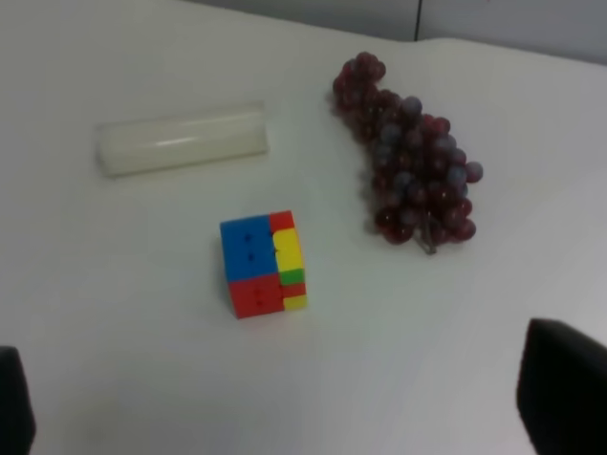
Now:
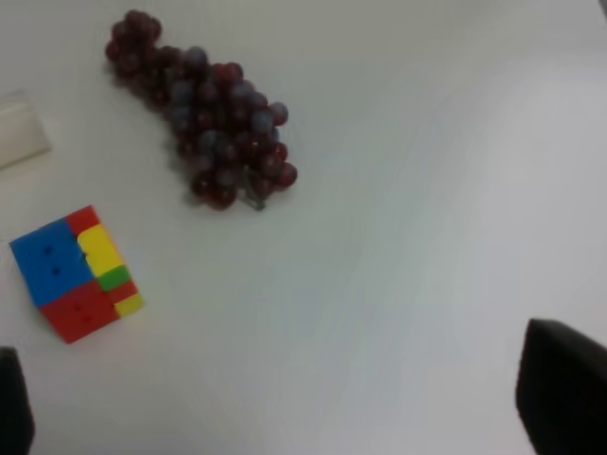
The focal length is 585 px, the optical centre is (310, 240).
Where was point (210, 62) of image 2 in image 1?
[422, 112]
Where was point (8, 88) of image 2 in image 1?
[246, 96]
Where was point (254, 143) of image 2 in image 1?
[443, 194]
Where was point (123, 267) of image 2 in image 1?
[302, 270]
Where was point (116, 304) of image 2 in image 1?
[285, 298]
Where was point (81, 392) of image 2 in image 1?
[237, 364]
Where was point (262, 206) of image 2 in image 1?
[433, 252]
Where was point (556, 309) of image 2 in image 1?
out of view
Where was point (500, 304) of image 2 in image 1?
out of view
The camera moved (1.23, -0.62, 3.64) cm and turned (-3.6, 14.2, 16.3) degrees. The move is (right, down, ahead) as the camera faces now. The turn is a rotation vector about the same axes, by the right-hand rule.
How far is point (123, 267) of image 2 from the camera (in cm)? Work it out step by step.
In image 1: (302, 270)
Lens distortion: small
With the camera's turn undone = (302, 270) rotated by (3.6, -14.2, -16.3) degrees = (159, 256)
Disparity in x = 159 - 123 = 36 px
Pixels from centre = 159 - 310 = -151 px
Depth = (focal length * move right - pixels from centre * move ahead) / disparity = (585 * 1.23 - (-151) * 3.64) / 36 = (719.55 - (-549.64)) / 36 = 1269.19 / 36 = 35.3 cm
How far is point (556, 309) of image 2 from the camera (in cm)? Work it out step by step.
In image 1: out of view, so can't triangulate
Depth by eye: about 39.9 cm
